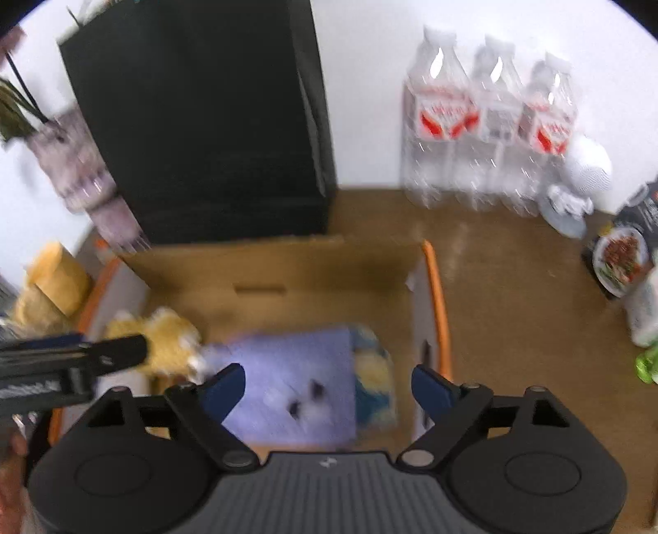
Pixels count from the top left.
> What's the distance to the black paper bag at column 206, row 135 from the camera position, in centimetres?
Approximately 24.6 centimeters.
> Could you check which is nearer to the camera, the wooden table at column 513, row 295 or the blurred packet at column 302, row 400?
The blurred packet.
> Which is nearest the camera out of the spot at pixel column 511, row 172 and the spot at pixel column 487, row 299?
The spot at pixel column 487, row 299.
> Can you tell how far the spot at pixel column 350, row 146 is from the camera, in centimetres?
Approximately 36.0 centimeters.
